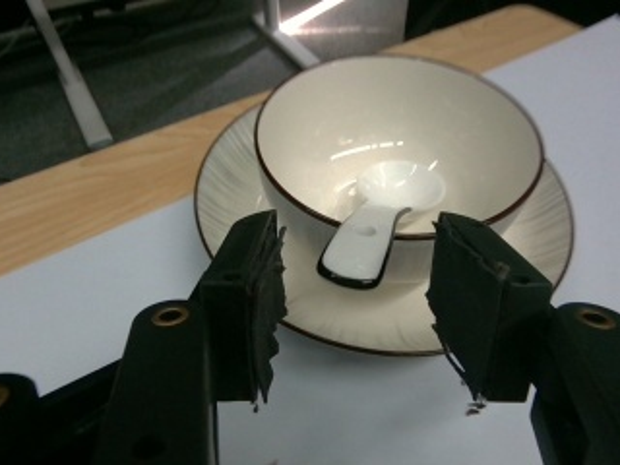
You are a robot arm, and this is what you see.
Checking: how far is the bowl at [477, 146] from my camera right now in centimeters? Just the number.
19.3
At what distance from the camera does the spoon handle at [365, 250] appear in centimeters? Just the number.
12.4
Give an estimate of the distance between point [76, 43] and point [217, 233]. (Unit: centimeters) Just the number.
185.0
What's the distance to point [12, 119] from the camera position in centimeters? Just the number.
135.2
